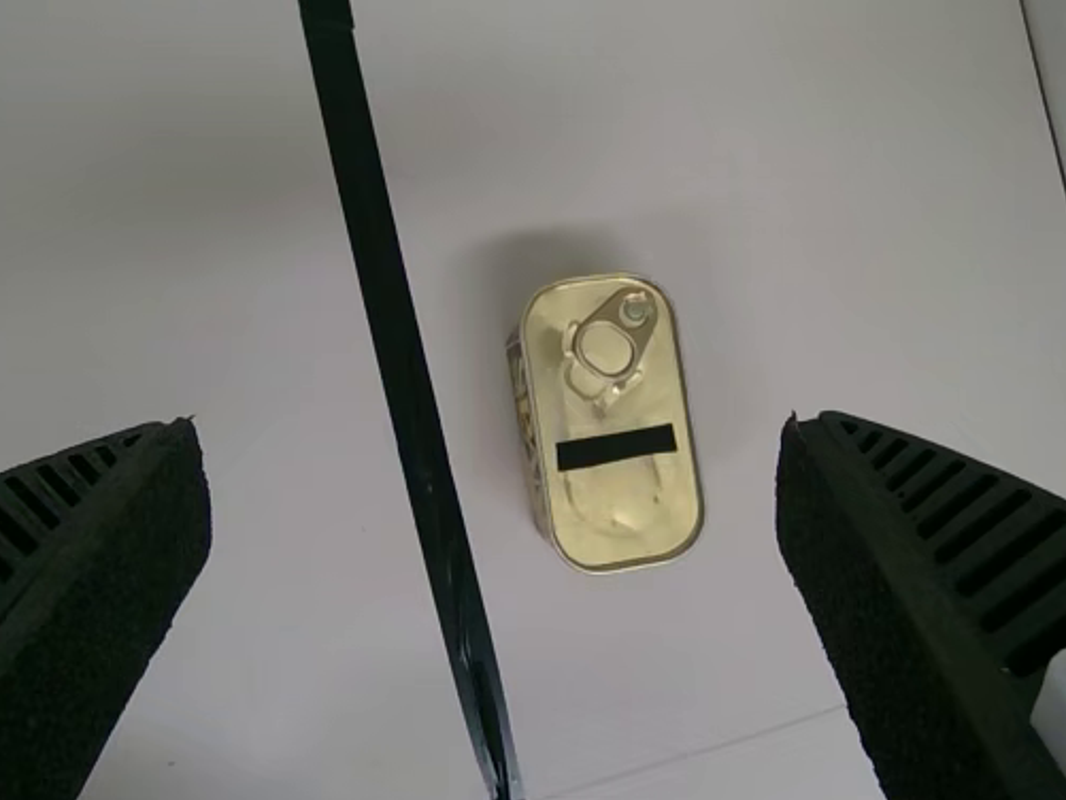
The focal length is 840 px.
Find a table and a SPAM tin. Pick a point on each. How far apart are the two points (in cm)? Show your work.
Table: pixel (828, 132), depth ≈ 36.3 cm
SPAM tin: pixel (615, 439), depth ≈ 28.9 cm
Gap across the image ≈ 16.2 cm
Depth gap = 36.3 - 28.9 = 7.4 cm
Total distance = sqrt(gap across the image^2 + depth gap^2) = sqrt(16.2^2 + 7.4^2) = 17.8 cm
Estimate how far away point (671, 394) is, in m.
0.295
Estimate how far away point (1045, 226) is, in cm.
37.9
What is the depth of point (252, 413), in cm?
31.3
